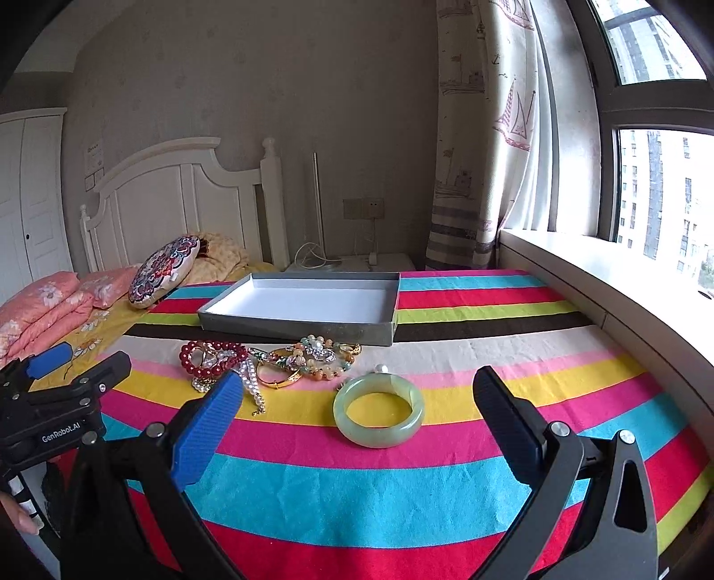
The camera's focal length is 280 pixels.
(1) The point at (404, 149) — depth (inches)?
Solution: 40.7 inches
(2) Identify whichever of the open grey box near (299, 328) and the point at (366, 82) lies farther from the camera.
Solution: the point at (366, 82)
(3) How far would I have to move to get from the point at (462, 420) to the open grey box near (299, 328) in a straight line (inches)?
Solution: 8.5 inches
